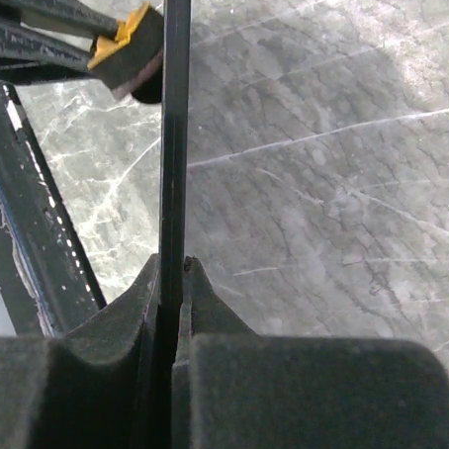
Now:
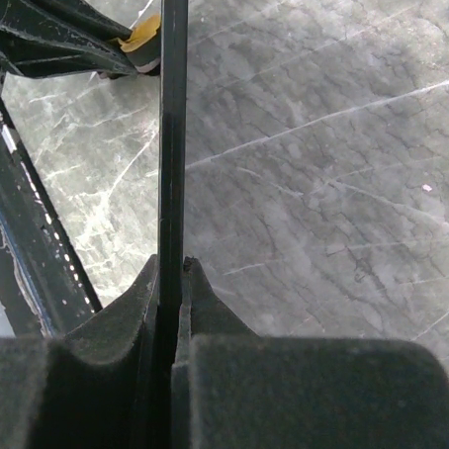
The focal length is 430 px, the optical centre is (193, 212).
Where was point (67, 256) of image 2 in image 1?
[70, 242]
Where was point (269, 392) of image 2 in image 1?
on the gripper
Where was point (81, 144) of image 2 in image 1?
[92, 129]
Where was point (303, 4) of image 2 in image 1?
[341, 6]
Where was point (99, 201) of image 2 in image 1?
[107, 188]
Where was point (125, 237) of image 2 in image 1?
[132, 228]
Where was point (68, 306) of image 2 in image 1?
[68, 292]
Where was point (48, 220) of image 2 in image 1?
[52, 203]
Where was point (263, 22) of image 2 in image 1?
[297, 20]
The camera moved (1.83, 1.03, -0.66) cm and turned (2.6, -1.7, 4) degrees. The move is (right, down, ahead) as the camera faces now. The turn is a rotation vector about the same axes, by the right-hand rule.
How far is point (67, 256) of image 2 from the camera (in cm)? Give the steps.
Same point in image 1: (70, 242)
Lens distortion: small
With the camera's turn undone = (70, 242) rotated by (-2.6, 1.7, -4) degrees = (86, 269)
Parallax in x = 86 − 67 = 19 px
Pixels from centre = 86 − 193 = -107 px
Depth = (focal length × move right − pixels from centre × move ahead) ÷ parallax = (430 × 1.83 − (-107) × (-0.66)) ÷ 19 = (786.9 − 70.62) ÷ 19 = 716.28 ÷ 19 = 37.7 cm
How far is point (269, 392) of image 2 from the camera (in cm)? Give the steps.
Same point in image 1: it moves with the camera, so can't triangulate
Estimated depth ≈ 3.1 cm
